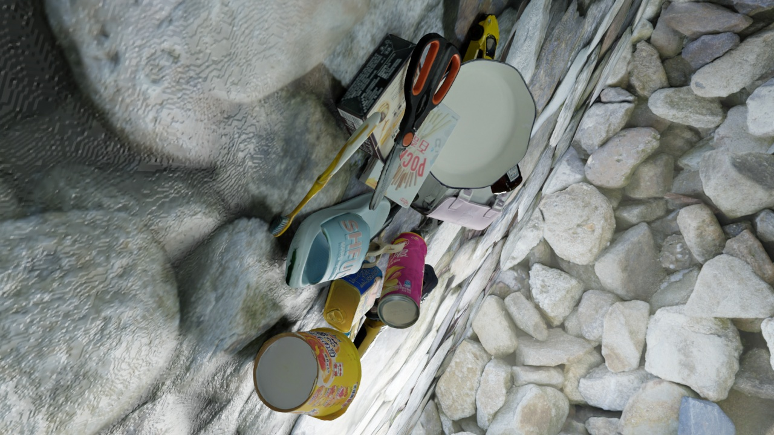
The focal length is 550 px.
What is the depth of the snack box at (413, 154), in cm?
79.8
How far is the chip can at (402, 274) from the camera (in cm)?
97.0
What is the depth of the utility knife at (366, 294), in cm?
102.1
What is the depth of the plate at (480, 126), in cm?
87.1
